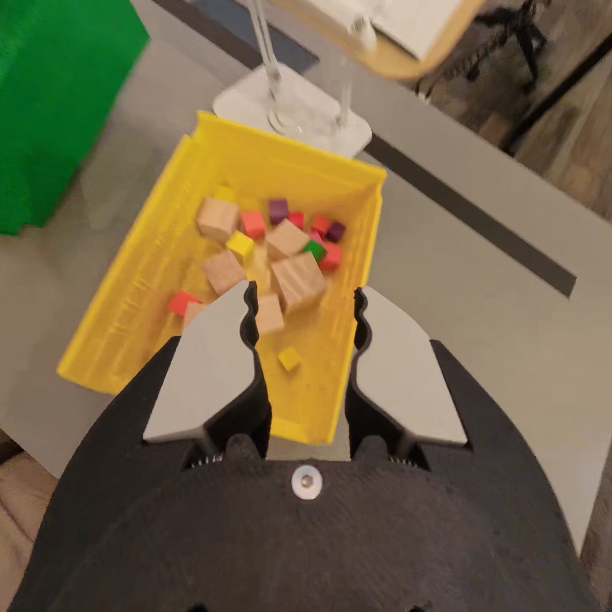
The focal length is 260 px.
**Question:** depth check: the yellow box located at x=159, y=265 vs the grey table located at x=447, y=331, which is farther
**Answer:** The grey table

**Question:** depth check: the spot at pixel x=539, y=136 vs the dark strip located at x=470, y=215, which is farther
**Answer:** The spot at pixel x=539, y=136

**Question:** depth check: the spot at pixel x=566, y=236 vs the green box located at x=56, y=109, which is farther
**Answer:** The spot at pixel x=566, y=236

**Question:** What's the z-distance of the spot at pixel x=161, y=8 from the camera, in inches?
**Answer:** 18.0 in

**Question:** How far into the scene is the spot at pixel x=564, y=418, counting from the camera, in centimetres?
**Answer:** 33.7 cm

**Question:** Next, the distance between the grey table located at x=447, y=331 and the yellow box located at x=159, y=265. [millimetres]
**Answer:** 364 mm

